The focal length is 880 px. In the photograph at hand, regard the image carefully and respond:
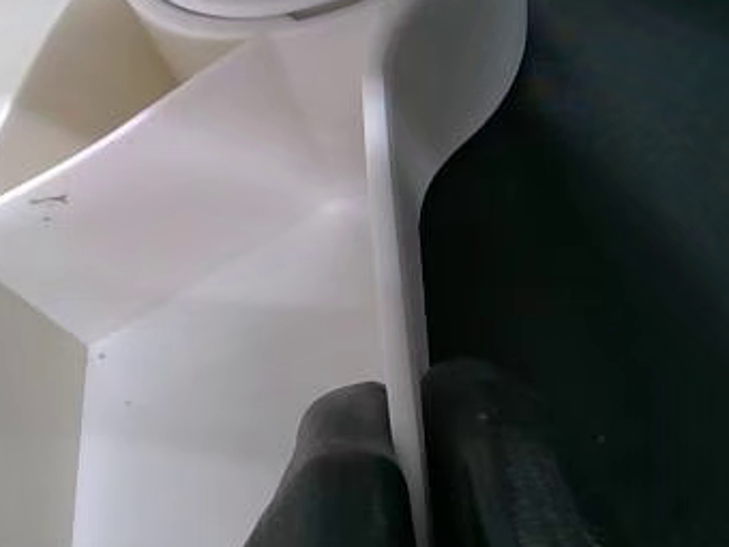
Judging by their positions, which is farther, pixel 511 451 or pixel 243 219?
pixel 243 219

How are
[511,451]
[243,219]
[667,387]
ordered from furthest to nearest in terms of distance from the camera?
[243,219]
[667,387]
[511,451]

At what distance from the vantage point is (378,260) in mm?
82

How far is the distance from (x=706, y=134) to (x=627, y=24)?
23 mm

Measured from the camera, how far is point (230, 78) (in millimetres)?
115

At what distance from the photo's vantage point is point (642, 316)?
0.12 meters

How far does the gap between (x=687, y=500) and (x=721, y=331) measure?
0.075ft

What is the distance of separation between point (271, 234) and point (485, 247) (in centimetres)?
3.5

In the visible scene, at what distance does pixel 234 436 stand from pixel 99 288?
32mm

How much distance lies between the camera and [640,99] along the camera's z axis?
5.11 inches

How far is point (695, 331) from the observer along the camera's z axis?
4.39 inches

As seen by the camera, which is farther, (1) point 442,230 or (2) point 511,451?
(1) point 442,230

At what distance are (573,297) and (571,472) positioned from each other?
5.0cm

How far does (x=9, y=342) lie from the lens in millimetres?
127

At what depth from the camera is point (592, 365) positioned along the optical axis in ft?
0.37

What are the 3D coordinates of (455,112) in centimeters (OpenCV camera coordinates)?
(1.3, -2.3, 12.8)

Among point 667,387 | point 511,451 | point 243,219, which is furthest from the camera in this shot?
point 243,219

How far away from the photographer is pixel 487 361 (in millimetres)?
114

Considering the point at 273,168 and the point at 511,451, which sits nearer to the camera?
the point at 511,451

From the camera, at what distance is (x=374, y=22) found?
0.11m

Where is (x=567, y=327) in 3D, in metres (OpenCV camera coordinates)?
(0.027, 0.007, 0.115)

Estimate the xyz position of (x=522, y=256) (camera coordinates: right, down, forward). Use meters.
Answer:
(0.022, -0.002, 0.122)
